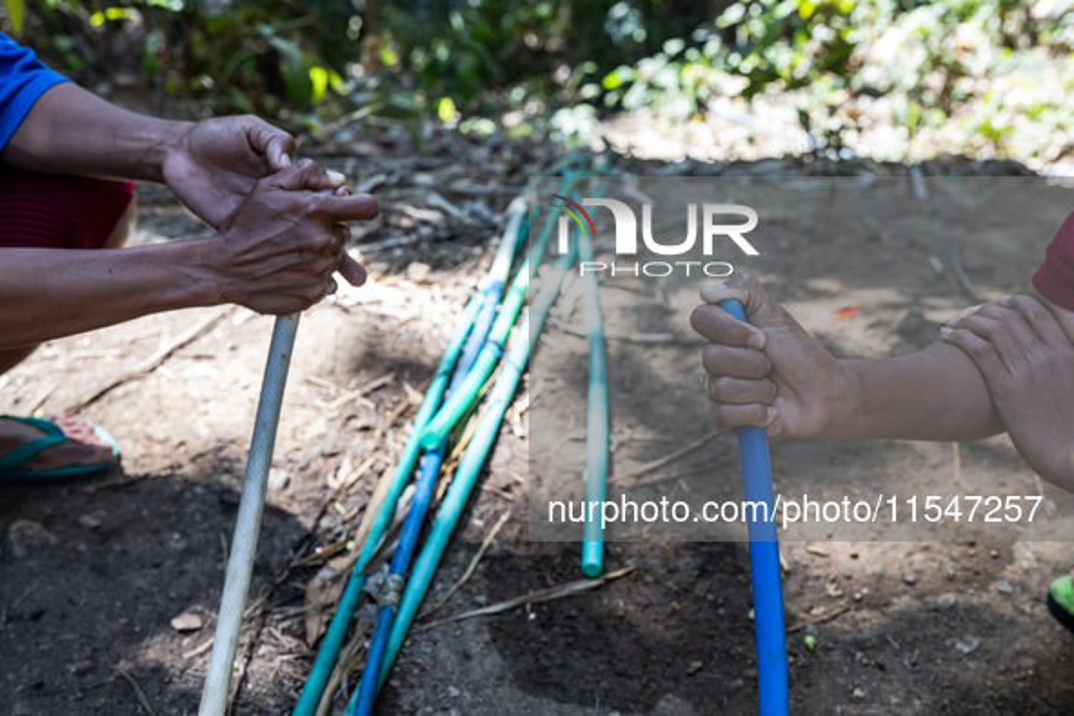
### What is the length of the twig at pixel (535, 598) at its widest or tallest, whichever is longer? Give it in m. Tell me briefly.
It's about 0.24 meters long.

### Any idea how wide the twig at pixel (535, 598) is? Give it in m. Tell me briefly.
Roughly 0.01 meters.

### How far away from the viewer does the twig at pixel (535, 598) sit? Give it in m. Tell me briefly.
About 1.26 meters from the camera.

